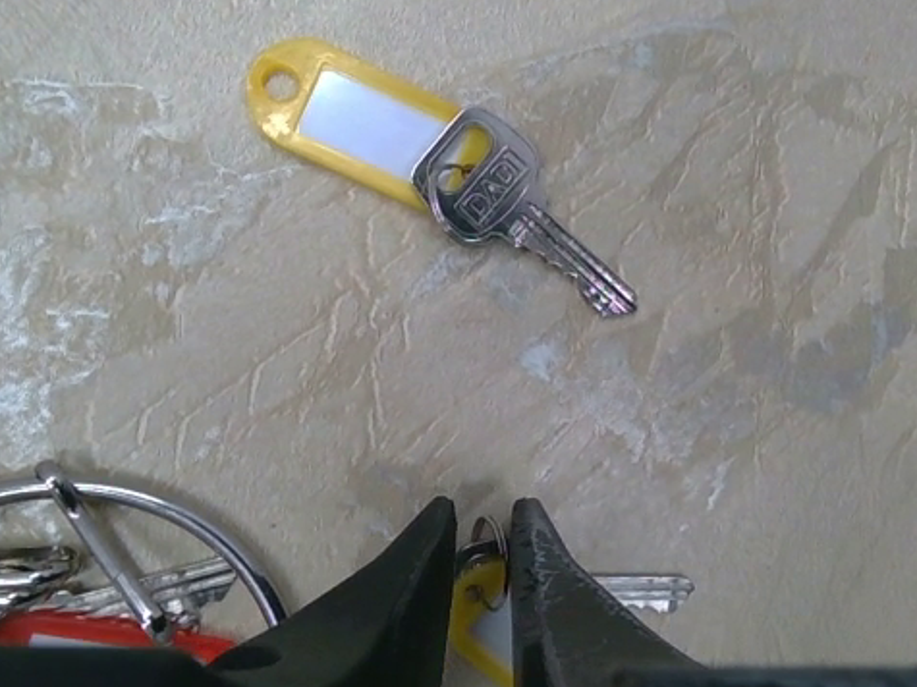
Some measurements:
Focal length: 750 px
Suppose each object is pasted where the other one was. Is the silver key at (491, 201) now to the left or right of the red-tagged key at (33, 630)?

left

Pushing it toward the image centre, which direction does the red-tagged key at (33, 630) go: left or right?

right

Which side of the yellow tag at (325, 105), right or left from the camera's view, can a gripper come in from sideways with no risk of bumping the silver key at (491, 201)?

left

